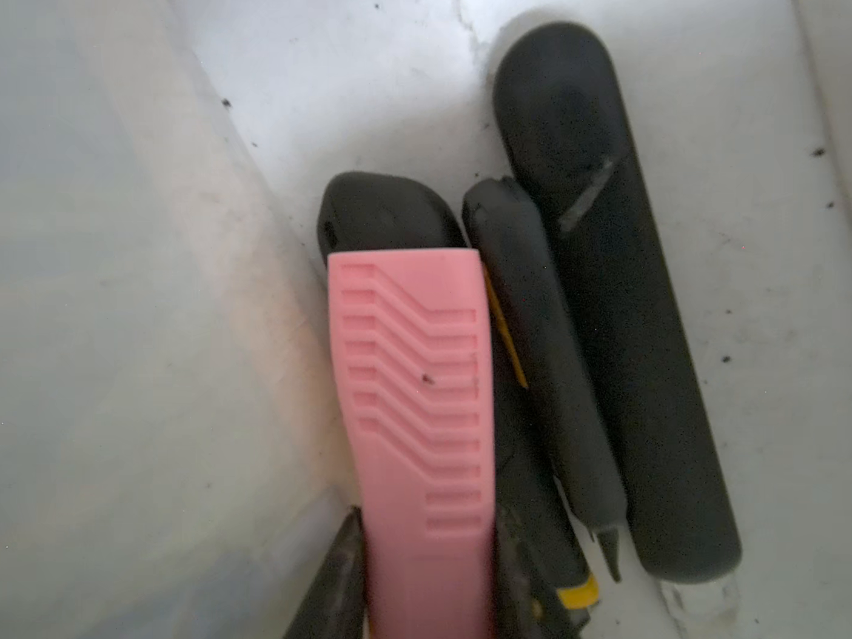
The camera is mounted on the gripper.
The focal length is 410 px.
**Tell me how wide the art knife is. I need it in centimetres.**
1.6cm.

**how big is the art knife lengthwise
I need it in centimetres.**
10.5cm.

